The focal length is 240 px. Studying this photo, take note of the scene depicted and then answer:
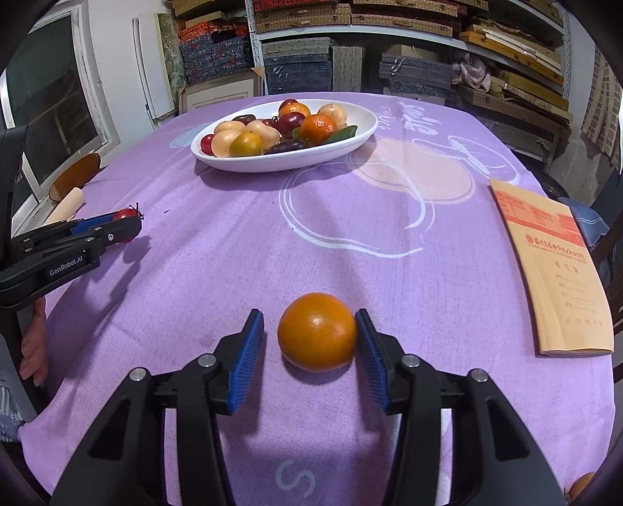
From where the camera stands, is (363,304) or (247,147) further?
(247,147)

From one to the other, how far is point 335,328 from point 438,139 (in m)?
0.373

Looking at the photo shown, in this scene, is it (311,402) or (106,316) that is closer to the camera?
(311,402)

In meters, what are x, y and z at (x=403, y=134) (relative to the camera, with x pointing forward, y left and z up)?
(0.326, -0.155, 0.196)

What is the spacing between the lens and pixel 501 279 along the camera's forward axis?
0.467 feet

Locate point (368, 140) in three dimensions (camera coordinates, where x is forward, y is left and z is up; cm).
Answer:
(30.6, -8.8, 16.7)

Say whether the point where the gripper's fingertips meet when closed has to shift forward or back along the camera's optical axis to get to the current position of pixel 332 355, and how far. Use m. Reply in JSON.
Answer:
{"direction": "back", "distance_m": 0.030}

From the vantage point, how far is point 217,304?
0.500 ft

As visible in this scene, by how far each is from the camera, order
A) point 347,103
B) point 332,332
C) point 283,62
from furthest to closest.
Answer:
point 283,62, point 347,103, point 332,332

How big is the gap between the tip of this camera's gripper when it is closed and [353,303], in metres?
0.033

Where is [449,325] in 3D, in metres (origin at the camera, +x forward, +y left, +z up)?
(0.127, -0.089, -0.043)

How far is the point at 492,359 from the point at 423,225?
0.403 feet

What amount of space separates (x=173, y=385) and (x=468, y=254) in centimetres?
20.8

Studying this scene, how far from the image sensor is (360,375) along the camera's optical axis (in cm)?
11.5

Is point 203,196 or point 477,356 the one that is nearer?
point 477,356

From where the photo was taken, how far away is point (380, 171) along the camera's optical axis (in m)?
0.247

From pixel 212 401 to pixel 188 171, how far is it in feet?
1.022

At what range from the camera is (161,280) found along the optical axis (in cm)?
16.9

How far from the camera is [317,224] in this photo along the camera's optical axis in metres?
0.195

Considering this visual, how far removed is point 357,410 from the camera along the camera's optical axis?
10.3 cm

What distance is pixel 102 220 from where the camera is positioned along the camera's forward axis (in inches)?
6.33

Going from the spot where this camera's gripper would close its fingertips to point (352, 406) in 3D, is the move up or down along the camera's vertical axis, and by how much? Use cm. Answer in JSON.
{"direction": "down", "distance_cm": 4.1}

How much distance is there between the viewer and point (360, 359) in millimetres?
121

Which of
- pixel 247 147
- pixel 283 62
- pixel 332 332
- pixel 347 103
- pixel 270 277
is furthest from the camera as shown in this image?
pixel 283 62

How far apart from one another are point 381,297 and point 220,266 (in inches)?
4.65

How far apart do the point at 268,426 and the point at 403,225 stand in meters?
0.175

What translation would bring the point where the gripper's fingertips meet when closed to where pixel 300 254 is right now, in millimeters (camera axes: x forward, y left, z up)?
(46, 6, 38)
